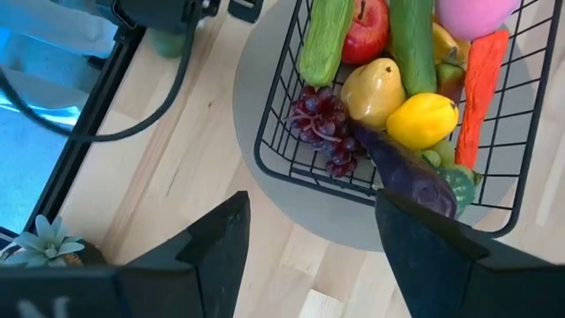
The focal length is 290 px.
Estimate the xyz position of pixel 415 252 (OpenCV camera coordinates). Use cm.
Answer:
(3.5, 2.5, 7.4)

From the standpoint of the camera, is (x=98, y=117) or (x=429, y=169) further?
(x=98, y=117)

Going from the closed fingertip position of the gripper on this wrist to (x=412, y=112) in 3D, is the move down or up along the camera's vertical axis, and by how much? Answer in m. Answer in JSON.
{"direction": "up", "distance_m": 0.062}

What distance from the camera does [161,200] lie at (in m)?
0.359

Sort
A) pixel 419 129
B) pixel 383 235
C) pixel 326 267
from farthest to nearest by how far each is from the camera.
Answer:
pixel 326 267 > pixel 419 129 > pixel 383 235

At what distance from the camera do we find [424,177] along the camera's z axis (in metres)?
0.204

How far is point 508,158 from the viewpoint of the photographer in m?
0.353

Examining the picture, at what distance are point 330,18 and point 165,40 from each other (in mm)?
208

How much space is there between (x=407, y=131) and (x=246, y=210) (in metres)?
0.225

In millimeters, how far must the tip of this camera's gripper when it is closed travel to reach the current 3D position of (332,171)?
228

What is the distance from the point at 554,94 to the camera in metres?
0.363

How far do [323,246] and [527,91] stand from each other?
0.331 meters

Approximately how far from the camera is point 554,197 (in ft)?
1.138

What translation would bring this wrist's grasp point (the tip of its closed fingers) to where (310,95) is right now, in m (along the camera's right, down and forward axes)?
(0.020, -0.083, 0.183)

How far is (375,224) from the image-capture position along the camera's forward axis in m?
0.096

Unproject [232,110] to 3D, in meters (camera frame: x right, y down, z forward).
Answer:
(-0.063, -0.062, 0.371)

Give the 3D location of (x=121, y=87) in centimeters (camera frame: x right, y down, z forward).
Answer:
(-21.7, -9.5, 38.2)

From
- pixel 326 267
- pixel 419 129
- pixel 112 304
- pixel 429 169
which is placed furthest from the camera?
pixel 326 267

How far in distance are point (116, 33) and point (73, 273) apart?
44.0 centimetres

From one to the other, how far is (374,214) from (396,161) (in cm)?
15.1

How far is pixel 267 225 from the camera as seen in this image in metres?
0.352

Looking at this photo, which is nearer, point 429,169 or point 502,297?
point 502,297

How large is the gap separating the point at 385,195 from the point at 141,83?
0.379m

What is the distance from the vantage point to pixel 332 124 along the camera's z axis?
278mm

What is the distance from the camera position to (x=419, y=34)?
0.282 metres

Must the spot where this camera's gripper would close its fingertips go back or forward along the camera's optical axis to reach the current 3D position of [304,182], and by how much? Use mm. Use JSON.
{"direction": "forward", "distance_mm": 127}

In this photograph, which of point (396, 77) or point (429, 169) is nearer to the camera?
point (429, 169)
